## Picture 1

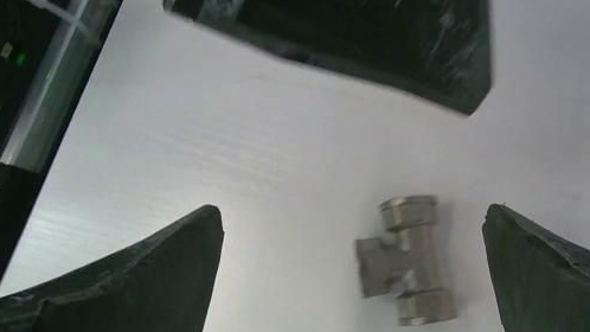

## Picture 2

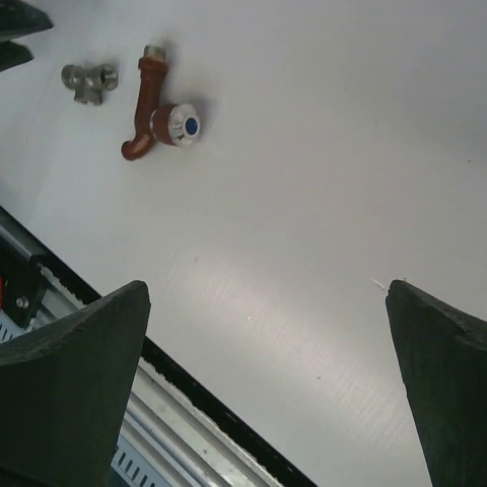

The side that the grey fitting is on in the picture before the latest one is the right.
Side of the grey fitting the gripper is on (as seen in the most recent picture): right
